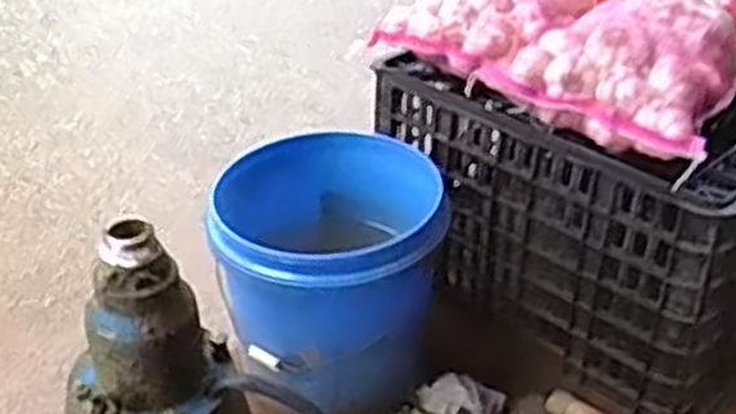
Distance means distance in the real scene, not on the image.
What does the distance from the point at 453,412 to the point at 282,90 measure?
1344mm

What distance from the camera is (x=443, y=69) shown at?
117.4 cm

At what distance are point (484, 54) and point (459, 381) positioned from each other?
0.38m

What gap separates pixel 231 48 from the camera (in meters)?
2.54

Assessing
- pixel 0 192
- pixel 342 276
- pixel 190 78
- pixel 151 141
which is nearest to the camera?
pixel 342 276

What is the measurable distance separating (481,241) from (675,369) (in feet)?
0.90

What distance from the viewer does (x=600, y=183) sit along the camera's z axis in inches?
40.97

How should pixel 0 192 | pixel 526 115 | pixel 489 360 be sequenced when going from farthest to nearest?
pixel 0 192
pixel 489 360
pixel 526 115

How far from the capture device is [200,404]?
48.4 cm

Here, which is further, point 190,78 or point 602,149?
point 190,78

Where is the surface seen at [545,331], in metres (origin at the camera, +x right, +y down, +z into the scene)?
(0.218, 0.154, 1.190)

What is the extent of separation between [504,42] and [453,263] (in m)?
0.32

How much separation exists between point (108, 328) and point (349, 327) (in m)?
0.57

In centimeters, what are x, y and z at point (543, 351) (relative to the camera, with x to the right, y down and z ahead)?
(21.6, 18.1, 119.6)

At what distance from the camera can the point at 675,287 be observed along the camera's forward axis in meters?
1.03

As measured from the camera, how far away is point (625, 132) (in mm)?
1012

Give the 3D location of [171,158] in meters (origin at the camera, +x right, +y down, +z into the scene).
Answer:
(-0.434, -0.108, 2.034)

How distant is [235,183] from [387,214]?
0.24 meters

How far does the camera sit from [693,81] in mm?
978

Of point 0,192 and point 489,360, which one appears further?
point 0,192

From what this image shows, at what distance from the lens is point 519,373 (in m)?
1.22

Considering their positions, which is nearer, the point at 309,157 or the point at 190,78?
the point at 309,157

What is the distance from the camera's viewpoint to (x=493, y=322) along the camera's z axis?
125.0cm
